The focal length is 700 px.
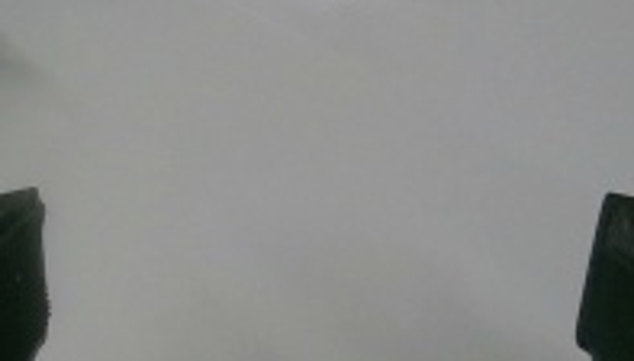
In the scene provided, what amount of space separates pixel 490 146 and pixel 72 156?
0.562 feet

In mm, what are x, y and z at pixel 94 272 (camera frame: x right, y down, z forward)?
(-81, 34, 249)

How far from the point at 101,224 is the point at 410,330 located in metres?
0.123

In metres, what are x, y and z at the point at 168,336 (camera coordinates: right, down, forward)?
(-0.049, 0.052, 0.227)

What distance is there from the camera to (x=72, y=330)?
232mm

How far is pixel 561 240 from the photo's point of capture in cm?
24.1

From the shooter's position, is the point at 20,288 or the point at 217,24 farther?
the point at 217,24

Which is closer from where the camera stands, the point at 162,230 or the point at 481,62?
the point at 162,230

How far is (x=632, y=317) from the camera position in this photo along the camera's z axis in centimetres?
8.7

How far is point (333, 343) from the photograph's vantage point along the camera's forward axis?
8.71 inches

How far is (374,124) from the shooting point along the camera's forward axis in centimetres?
28.8

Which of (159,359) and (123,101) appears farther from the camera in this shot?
(123,101)

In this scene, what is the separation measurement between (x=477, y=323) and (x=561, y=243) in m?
0.043

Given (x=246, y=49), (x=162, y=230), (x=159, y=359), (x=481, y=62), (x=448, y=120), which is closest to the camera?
(x=159, y=359)

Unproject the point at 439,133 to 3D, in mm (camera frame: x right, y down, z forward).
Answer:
(47, -18, 281)

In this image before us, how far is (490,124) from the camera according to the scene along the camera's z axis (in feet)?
0.925

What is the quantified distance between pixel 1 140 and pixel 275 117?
0.125 m

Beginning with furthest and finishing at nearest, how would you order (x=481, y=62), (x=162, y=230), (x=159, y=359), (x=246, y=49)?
1. (x=246, y=49)
2. (x=481, y=62)
3. (x=162, y=230)
4. (x=159, y=359)

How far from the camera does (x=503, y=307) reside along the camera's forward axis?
0.225 m

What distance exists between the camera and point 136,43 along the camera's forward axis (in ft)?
1.133

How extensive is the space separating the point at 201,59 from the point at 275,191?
9.6 cm

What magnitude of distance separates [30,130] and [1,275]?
0.251 m

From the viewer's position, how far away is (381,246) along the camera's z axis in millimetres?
245
